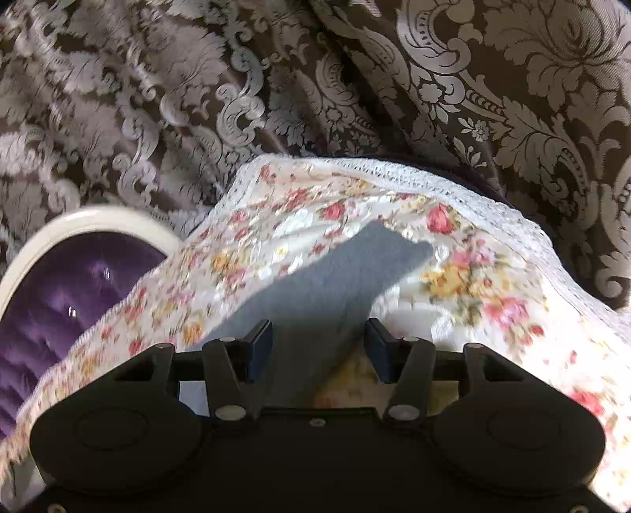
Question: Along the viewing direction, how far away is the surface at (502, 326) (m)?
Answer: Approximately 0.119 metres

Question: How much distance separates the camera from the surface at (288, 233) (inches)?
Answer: Approximately 10.5 inches

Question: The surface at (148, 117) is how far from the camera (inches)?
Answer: Approximately 15.1 inches

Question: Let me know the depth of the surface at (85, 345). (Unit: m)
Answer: Approximately 0.330 metres

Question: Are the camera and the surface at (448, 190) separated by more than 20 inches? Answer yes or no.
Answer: No

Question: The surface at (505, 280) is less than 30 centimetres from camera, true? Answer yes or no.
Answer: Yes

